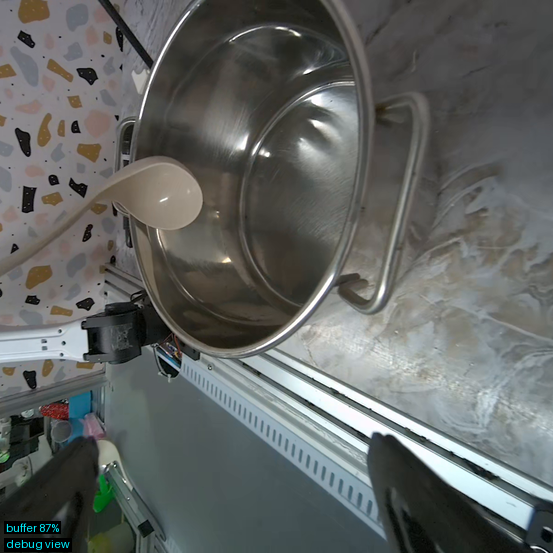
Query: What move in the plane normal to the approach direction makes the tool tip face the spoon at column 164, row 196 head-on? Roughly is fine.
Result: I'd say 7 cm to the left and 2 cm up.
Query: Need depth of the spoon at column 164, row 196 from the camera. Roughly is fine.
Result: Close to 29 cm.
